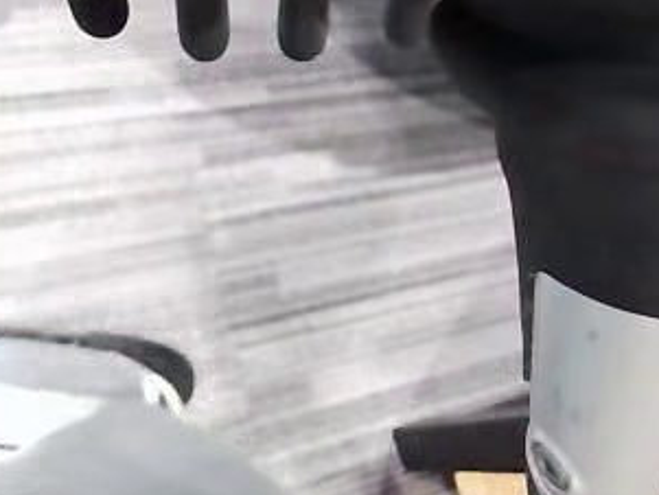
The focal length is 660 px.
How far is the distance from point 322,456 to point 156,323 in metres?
0.19

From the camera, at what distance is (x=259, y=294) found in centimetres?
61.8

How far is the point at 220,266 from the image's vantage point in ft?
2.02

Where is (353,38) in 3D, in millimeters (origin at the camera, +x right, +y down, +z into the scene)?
(28, -244, 759)

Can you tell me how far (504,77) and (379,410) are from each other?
584mm

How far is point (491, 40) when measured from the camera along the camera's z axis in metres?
0.07

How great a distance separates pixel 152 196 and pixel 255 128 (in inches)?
5.26

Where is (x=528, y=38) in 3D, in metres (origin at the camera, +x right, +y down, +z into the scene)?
(0.019, -0.020, 0.063)

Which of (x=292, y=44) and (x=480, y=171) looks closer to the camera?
(x=292, y=44)

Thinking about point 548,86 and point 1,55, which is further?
point 1,55

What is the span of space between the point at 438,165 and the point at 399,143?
5.0 cm

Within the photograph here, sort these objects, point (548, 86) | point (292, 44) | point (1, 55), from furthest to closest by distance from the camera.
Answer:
point (1, 55), point (292, 44), point (548, 86)

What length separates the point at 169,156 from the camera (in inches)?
24.86

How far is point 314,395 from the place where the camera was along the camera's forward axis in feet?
1.99

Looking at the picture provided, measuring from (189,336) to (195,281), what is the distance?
5.1cm

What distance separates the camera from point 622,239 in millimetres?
68

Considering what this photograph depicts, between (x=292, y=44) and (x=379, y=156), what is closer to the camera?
(x=292, y=44)

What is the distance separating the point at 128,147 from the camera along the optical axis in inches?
24.41

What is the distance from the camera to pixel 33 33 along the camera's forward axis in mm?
623

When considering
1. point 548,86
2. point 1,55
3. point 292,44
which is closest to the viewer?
point 548,86

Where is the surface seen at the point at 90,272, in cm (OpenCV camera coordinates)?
(-21.2, 2.3, 57.1)

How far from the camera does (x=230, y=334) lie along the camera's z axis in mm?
597
